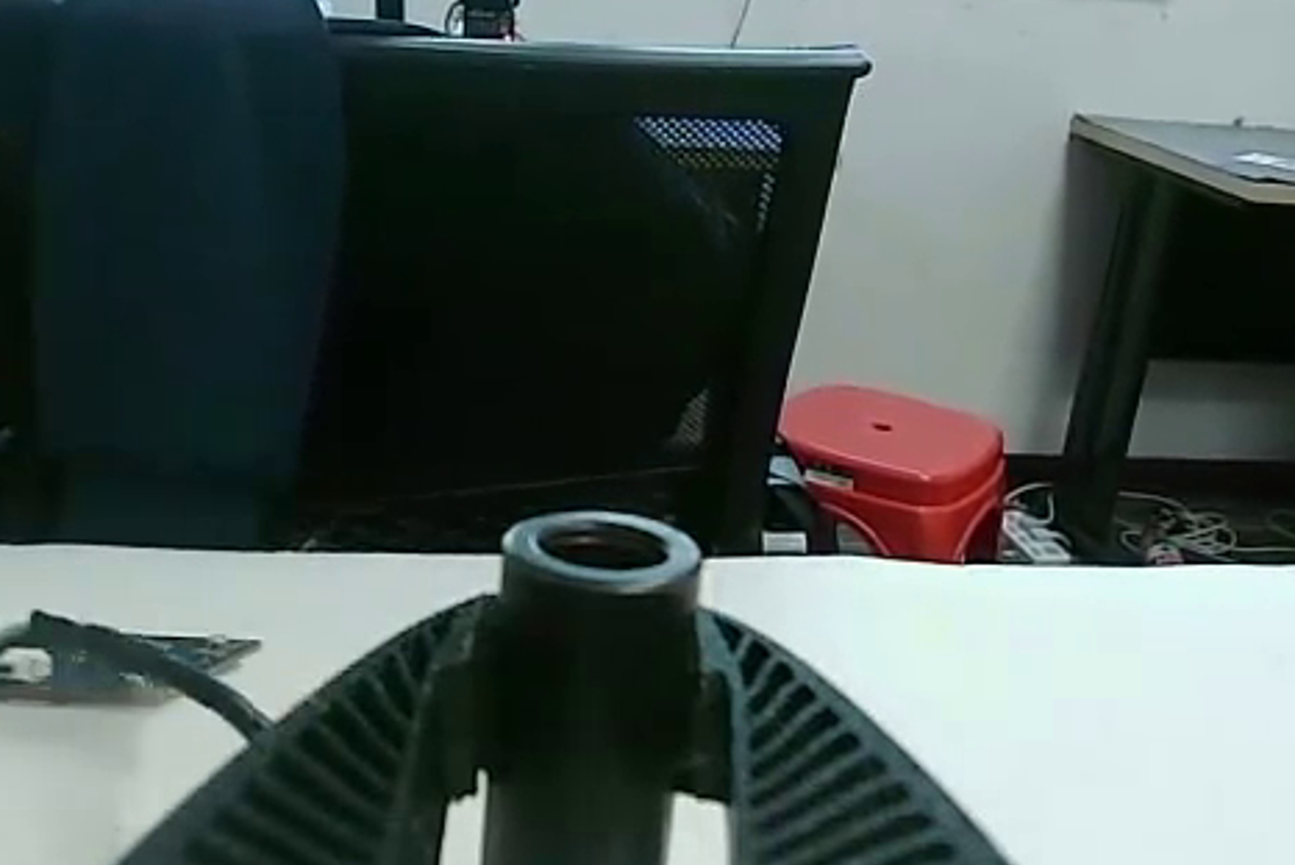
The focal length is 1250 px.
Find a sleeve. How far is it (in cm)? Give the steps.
Position in the image: (590, 724)
Edge pixels: (487, 716), (692, 728)
Span in the image = sqrt((692 - 487)^2 + (728 - 716)^2) = 205 px
Physical span: about 2.1 cm
Distance from the camera = focal length * physical span / span in the image = 1250 * 2.1 / 205 = 12.8 cm
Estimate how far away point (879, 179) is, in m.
2.542
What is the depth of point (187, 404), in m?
0.655
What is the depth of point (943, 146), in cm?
252.2
